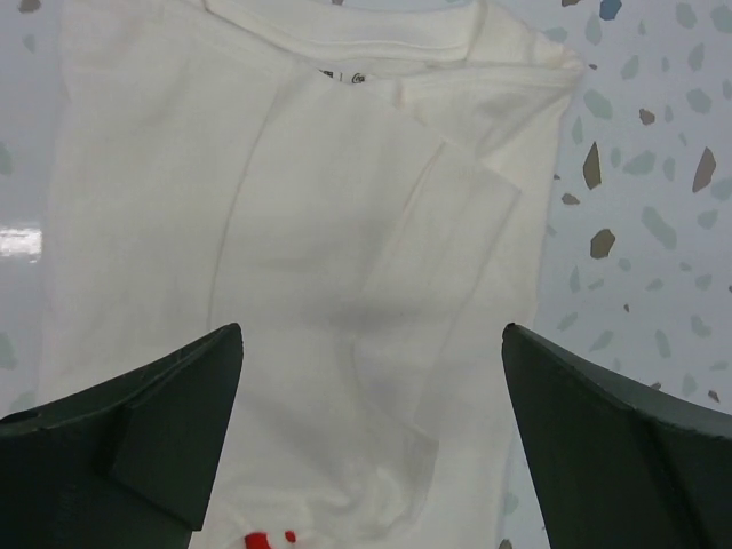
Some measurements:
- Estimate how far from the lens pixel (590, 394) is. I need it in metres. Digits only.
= 0.089
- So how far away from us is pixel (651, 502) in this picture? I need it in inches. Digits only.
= 2.7
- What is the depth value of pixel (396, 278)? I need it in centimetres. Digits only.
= 24.6
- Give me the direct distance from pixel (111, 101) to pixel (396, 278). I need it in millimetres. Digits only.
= 168
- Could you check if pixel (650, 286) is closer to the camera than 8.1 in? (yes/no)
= No.
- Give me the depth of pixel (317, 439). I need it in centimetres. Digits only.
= 24.5
